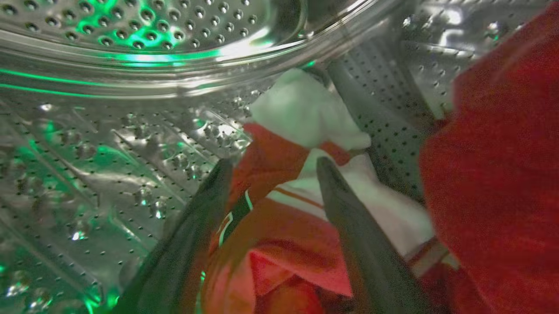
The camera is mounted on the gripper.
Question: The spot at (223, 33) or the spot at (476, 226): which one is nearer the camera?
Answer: spot at (476, 226)

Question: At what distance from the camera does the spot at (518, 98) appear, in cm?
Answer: 9.4

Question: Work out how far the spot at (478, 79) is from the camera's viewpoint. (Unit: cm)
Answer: 11.5

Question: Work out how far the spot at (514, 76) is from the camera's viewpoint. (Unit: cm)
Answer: 9.7

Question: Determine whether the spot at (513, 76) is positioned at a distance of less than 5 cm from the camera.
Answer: no

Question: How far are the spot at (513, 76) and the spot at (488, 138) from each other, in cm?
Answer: 3.1

